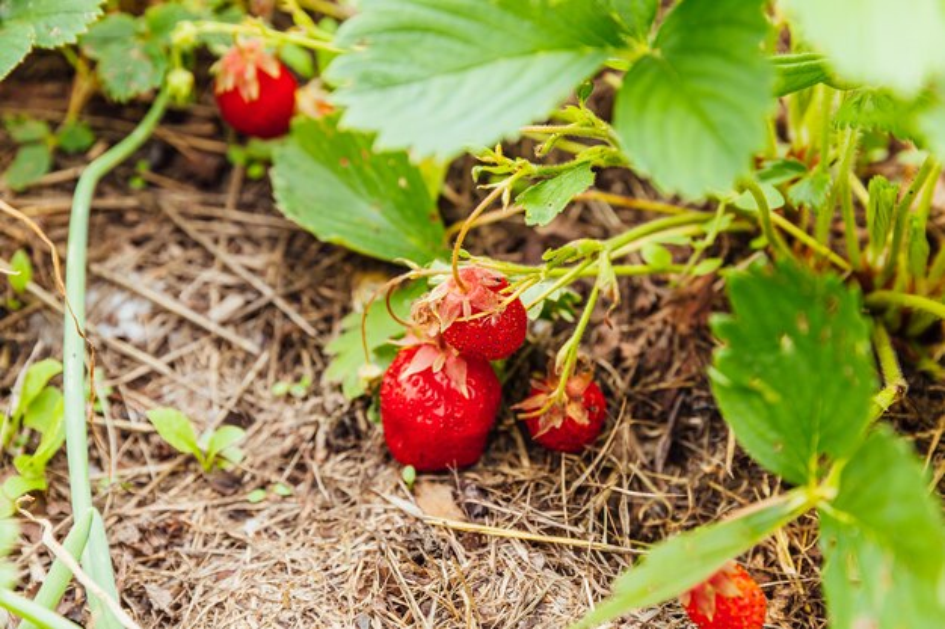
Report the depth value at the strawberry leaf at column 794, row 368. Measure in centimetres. approximately 36.7 cm
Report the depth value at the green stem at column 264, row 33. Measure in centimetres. approximately 48.5 cm
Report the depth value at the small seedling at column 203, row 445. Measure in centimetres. approximately 49.3 cm
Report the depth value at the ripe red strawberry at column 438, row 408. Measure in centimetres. approximately 45.1 cm
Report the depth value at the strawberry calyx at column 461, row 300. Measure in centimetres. approximately 43.0 cm
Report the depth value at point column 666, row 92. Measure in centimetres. approximately 36.8 cm
